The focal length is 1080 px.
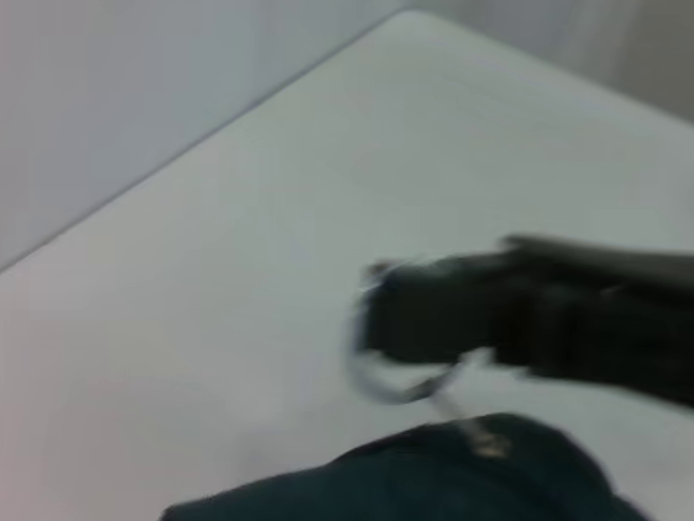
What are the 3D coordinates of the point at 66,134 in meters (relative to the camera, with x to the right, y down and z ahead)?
(-0.128, -0.058, 0.509)

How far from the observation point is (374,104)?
69.4 centimetres

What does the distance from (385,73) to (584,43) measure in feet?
2.118

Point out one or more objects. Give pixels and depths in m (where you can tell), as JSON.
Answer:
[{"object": "ring", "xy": [394, 381]}, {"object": "wall", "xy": [75, 22], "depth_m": 0.472}]

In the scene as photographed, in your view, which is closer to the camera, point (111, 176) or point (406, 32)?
point (111, 176)

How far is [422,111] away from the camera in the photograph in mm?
699

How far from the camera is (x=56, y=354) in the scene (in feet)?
1.595

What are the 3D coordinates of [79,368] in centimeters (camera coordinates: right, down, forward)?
(-11.6, 4.7, 48.2)

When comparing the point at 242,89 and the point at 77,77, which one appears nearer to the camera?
the point at 77,77

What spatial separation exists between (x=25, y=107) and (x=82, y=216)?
0.093 m

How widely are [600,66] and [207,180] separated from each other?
0.940 m

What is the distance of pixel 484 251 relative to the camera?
0.597 m

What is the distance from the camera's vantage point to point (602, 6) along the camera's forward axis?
1.277 meters

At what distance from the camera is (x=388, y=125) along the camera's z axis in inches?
26.68

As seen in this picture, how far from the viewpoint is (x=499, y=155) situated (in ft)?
2.212

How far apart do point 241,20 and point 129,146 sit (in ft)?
0.320

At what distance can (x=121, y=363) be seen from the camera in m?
0.489

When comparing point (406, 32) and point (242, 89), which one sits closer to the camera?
point (242, 89)
